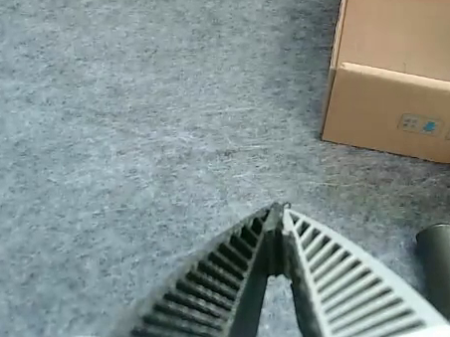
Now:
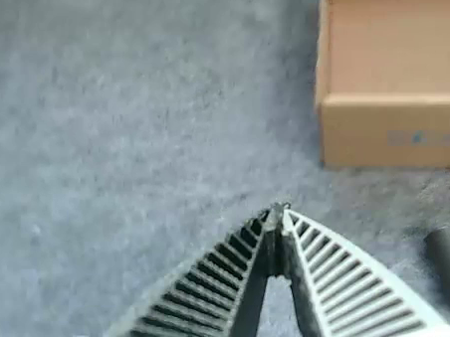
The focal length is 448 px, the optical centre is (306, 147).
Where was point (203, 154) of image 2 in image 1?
[190, 100]
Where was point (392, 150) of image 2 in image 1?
[399, 134]
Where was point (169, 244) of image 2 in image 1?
[136, 190]
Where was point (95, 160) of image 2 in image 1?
[65, 83]
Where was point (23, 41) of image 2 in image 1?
out of view
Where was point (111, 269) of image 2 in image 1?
[64, 206]
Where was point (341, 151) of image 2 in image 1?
[345, 125]
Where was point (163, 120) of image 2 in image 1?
[150, 55]
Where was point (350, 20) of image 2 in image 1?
out of view
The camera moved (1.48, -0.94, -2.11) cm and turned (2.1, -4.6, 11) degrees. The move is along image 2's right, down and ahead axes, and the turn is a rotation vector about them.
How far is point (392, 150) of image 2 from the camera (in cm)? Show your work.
In image 1: (399, 134)
Lens distortion: small
Without the rotation = (399, 134) rotated by (-2.1, 4.6, -11) degrees = (434, 129)
Shift in x = 434 - 392 = 42 px
Pixels from centre = 434 - 306 = 128 px
Depth = (focal length * move right - pixels from centre * move ahead) / shift = (448 * 1.48 - 128 * (-2.11)) / 42 = (663.04 - (-270.08)) / 42 = 933.12 / 42 = 22.2 cm
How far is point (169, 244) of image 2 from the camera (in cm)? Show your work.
In image 1: (136, 190)
Lens distortion: small
Without the rotation = (136, 190) rotated by (-2.1, 4.6, -11) degrees = (188, 233)
Shift in x = 188 - 169 = 19 px
Pixels from centre = 188 - 306 = -118 px
Depth = (focal length * move right - pixels from centre * move ahead) / shift = (448 * 1.48 - (-118) * (-2.11)) / 19 = (663.04 - 248.98) / 19 = 414.06 / 19 = 21.8 cm
